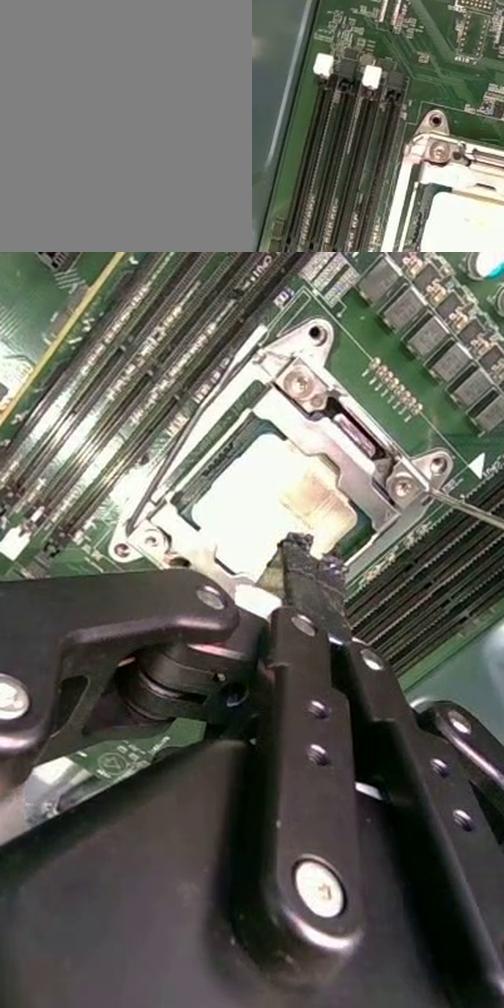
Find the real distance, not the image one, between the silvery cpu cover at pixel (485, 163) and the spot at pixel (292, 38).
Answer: Around 9.7 cm.
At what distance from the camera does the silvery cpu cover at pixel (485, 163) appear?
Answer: 21.1 cm from the camera.
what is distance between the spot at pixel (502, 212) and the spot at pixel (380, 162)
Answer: Best guess: 5.6 cm.
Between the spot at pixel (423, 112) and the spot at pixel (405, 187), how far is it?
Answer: Straight line: 3.4 cm.
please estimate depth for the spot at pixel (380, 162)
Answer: Close to 22.0 cm.
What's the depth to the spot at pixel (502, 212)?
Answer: Its depth is about 20.8 cm.
